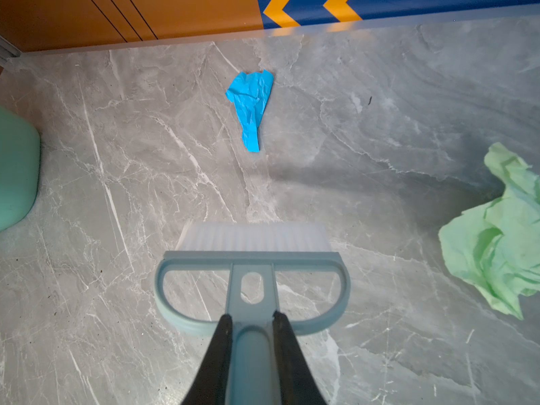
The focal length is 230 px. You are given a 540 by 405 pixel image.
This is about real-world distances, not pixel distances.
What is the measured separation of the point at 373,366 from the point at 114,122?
1.406 ft

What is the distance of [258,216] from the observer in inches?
9.88

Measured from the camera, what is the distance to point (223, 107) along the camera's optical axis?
0.298 m

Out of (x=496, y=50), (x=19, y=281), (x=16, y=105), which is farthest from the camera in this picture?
(x=16, y=105)

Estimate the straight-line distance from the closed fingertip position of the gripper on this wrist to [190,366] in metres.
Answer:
0.184

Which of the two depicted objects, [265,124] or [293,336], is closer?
[293,336]

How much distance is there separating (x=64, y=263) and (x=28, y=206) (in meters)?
0.122

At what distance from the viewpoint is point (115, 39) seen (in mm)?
406

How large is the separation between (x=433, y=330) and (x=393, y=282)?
4.1 cm

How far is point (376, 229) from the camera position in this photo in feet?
0.738

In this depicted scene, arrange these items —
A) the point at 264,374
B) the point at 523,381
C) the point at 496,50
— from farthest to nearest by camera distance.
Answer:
the point at 496,50 > the point at 523,381 > the point at 264,374

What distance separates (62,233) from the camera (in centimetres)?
30.2

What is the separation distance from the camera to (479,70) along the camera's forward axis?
0.241 metres

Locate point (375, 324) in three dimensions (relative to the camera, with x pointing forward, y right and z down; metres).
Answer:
(0.207, 0.090, 0.098)

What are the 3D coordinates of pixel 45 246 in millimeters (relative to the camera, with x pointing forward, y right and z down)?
(304, -322, 59)

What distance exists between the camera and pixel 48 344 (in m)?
0.266

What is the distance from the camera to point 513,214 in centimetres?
17.5

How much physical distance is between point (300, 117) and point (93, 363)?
1.168 feet

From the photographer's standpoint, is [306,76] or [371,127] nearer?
[371,127]

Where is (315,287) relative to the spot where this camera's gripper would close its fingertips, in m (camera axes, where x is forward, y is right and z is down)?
(0.127, 0.050, 0.028)

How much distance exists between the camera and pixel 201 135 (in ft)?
0.962

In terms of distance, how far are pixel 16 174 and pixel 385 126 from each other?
0.496 metres

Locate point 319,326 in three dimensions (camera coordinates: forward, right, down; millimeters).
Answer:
(100, 21, 49)

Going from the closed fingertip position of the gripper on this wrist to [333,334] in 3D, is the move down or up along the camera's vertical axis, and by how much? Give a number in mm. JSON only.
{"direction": "down", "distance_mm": 62}

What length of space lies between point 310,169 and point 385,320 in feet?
0.480

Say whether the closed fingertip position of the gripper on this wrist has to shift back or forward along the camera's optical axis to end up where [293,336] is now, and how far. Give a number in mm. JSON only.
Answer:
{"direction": "back", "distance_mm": 22}

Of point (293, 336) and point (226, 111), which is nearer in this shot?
point (293, 336)
